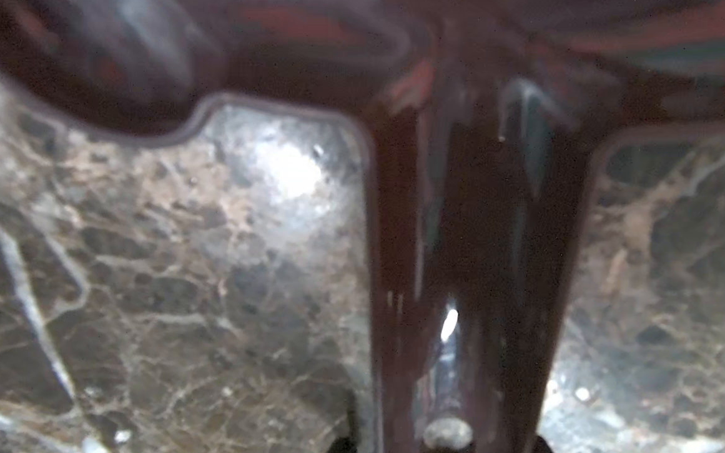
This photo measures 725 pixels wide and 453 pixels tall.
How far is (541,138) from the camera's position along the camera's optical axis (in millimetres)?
63

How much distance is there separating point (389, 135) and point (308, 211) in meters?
0.020

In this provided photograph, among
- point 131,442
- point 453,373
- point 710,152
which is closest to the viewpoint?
point 710,152

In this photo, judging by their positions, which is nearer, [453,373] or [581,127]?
[581,127]

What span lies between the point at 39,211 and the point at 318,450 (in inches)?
2.92

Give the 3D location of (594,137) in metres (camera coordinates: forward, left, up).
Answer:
(0.062, -0.037, 0.013)

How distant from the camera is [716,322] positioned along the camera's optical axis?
0.238 ft

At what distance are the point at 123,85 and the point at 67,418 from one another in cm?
8.3

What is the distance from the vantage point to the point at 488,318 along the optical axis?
0.264ft

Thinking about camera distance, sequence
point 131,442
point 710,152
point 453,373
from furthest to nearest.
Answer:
1. point 131,442
2. point 453,373
3. point 710,152

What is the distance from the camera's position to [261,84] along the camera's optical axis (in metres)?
0.068

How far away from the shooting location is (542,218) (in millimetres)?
69

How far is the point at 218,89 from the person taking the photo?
0.231ft

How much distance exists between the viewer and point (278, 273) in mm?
85

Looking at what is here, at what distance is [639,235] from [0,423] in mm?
151

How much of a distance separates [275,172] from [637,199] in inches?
2.47

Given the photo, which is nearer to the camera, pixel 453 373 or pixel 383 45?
pixel 383 45

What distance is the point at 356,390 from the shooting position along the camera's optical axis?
0.096 m

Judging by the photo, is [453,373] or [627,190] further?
[453,373]

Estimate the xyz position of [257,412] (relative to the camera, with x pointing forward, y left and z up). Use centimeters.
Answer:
(10.4, 2.3, -4.0)

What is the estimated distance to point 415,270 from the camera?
0.257 feet

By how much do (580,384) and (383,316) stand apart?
0.046m

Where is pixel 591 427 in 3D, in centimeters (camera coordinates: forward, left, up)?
(9.0, -5.3, -4.3)
